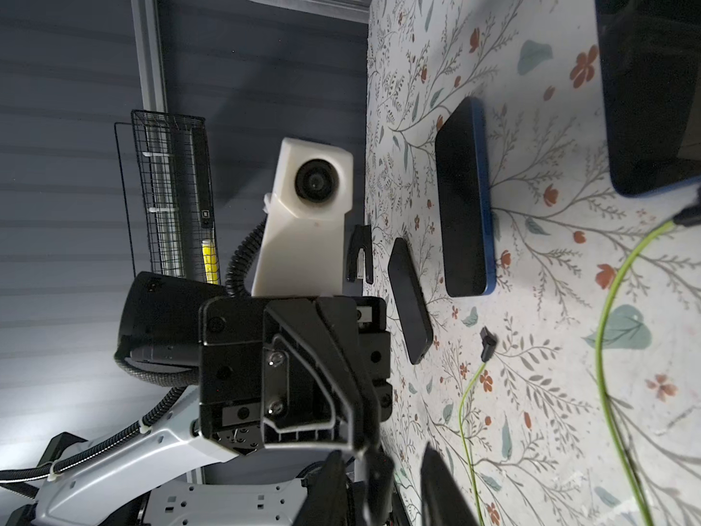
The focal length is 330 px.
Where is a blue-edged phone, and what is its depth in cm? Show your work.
Pixel: (464, 200)
Edges: (457, 107), (471, 296)
Size in pixels = sqrt((471 - 457)**2 + (296 - 107)**2) = 190 px
Physical size ~ 14.6 cm
Distance = focal length * physical size / size in pixels = 330 * 14.6 / 190 = 25.4 cm
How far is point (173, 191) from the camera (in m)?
0.567
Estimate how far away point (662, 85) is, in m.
0.123
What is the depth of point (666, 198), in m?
0.129
